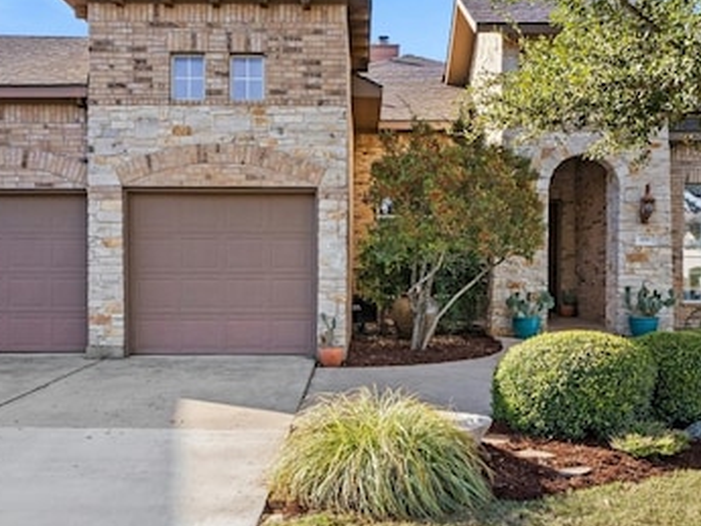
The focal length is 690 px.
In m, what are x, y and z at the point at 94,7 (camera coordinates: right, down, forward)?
(-3.64, -3.63, 9.62)

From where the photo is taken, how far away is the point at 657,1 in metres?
5.50

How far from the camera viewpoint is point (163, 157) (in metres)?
9.88

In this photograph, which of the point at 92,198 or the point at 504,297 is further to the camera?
the point at 504,297

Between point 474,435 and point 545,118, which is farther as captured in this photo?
point 545,118

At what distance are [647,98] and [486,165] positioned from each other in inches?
164

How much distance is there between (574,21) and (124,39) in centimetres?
662

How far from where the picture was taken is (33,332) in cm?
1028

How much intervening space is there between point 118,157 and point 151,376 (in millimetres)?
3365

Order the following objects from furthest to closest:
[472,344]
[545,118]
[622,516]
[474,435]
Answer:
1. [472,344]
2. [545,118]
3. [474,435]
4. [622,516]

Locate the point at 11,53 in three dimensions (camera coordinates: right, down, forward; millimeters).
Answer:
(-5793, -3569, 11512)

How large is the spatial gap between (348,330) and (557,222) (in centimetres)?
698

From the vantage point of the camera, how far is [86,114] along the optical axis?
1001cm

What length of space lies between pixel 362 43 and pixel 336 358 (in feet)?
17.4

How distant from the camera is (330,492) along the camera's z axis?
167 inches

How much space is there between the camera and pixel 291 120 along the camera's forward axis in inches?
389

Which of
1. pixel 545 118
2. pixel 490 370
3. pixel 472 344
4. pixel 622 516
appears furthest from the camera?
pixel 472 344

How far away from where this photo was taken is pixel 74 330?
404 inches

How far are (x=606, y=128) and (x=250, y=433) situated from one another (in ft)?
13.6

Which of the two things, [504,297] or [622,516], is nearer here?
[622,516]

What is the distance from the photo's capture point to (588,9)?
5.67 m

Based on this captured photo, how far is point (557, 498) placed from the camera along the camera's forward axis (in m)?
4.43

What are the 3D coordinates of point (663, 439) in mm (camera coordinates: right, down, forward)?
(2313, 1309, 5182)
